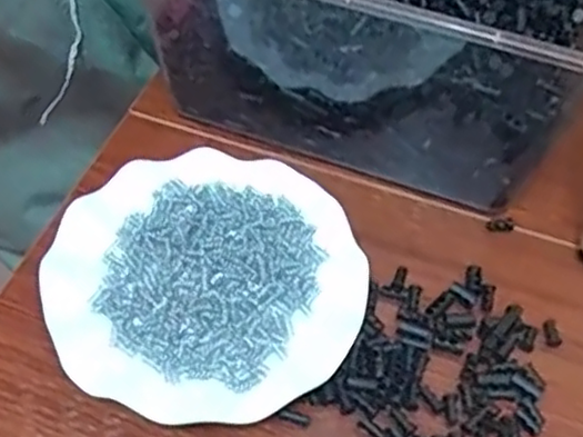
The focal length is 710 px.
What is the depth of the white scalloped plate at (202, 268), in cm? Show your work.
Endpoints: (38, 285), (369, 285)
Actual span ≈ 19.9 cm
Span in the image = 369 − 38 = 331 px
Distance = focal length × actual span / span in the image = 710 × 19.9 / 331 = 42.7 cm
